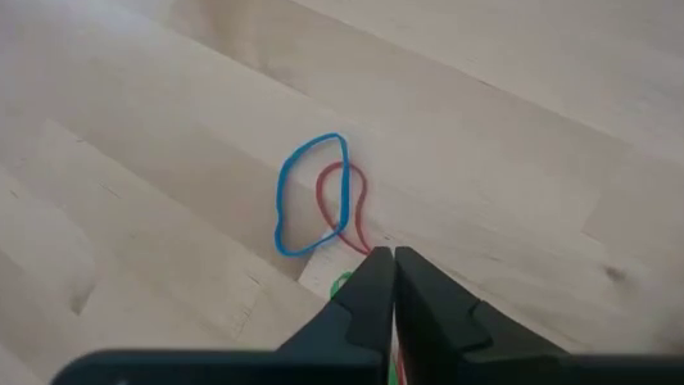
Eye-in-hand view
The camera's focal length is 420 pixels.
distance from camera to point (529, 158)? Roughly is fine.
20 centimetres.

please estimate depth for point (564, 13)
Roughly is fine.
21 centimetres.

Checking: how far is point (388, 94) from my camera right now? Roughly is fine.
23 centimetres.

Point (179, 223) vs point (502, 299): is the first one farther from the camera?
Yes.

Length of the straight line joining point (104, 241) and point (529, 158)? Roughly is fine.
25 centimetres.

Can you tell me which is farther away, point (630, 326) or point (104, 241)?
Point (104, 241).

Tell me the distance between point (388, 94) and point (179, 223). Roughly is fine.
14 centimetres.

